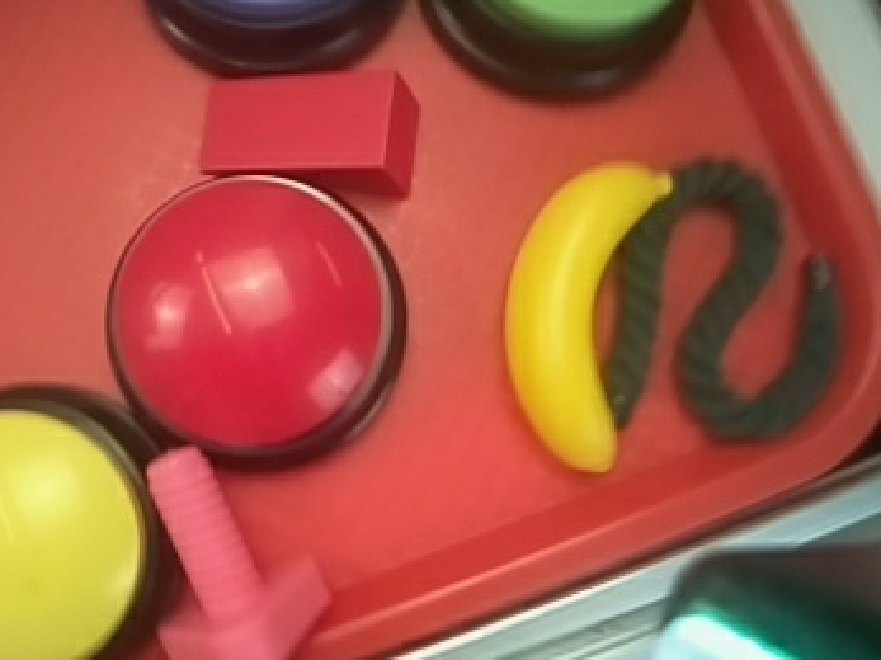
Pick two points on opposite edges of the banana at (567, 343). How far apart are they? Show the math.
Actual span ≈ 8.2 cm
Edges: (546, 446), (604, 165)
Apparent span = √((604 - 546)² + (446 - 165)²) = 287 px
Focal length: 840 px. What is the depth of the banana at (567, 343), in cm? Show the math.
Depth = focal length × actual span / apparent span = 840 × 8.2 / 287 = 24.0 cm
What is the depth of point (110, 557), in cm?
21.6
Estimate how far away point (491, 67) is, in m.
0.249
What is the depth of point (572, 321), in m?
0.231
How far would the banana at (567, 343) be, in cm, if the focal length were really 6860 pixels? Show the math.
Depth = focal length × actual span / apparent span = 6860 × 8.2 / 287 = 196.0 cm
